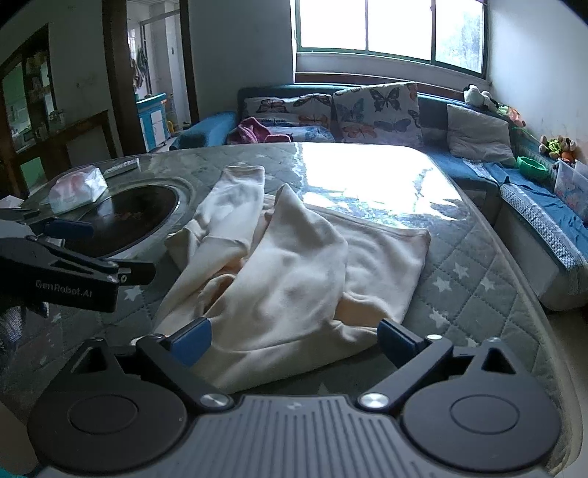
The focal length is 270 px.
Q1. Is the distance from the camera to pixel [209, 207] greater than the distance to pixel [307, 159]? (Y/N)
A1. N.

Q2. How far back from the lens is pixel [144, 268] in inches?
A2. Around 7.0 inches.

Q3. which is deeper pixel [200, 75] or pixel [190, 298]
A3. Pixel [200, 75].

Q4. Checking: how far is pixel [236, 202] from my camera right now in inches?
A4. Around 14.4 inches.

Q5. Tell me how far into the scene pixel [155, 365] sits, measured from the camera. (Unit: inches)
A5. Around 2.6 inches.

Q6. How far is it from pixel [144, 268] over to pixel [155, 365] in inches?
A6. Around 5.1 inches.

Q7. Report the point-to-point distance between pixel [190, 298] and pixel [200, 75]. (Unit: inches)
A7. Around 83.4 inches.

